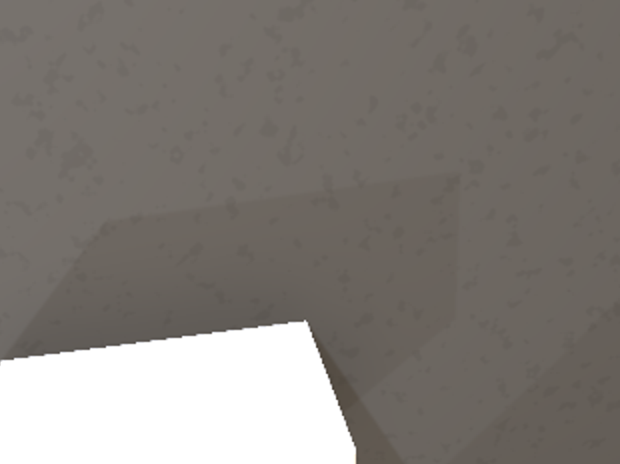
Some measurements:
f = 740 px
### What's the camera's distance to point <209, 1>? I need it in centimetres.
22.7

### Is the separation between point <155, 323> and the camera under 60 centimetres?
Yep

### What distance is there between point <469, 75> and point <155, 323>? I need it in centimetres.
13.3

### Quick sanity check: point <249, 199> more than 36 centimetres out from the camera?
Nope

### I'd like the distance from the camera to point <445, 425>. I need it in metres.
0.303

